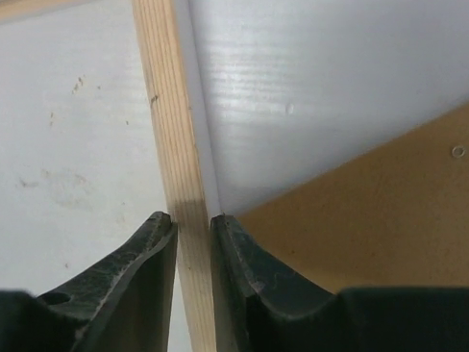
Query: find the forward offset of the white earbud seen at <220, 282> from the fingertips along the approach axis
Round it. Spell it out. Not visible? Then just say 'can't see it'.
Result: can't see it
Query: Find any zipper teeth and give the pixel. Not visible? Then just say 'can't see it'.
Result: can't see it
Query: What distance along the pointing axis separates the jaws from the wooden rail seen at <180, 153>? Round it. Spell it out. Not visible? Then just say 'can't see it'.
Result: three centimetres
